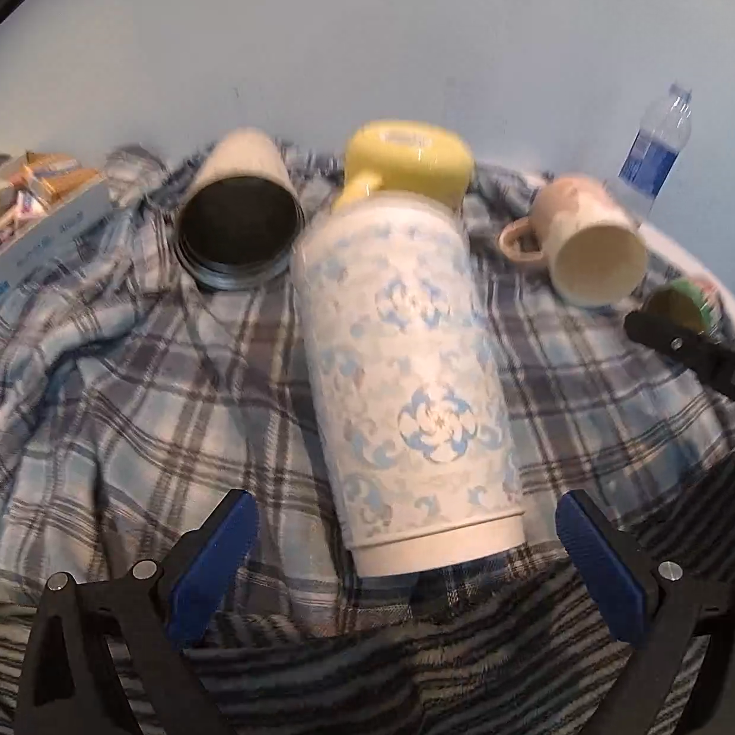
Would you mind estimating how wide the tall white paper cup near (409, 379) is?
6 cm
Out of the dark metal tumbler near (239, 231) and the tall white paper cup near (409, 379), which is closer in?
The tall white paper cup
Any idea how far the dark metal tumbler near (239, 231) is from the tall white paper cup near (409, 379)?
19 cm
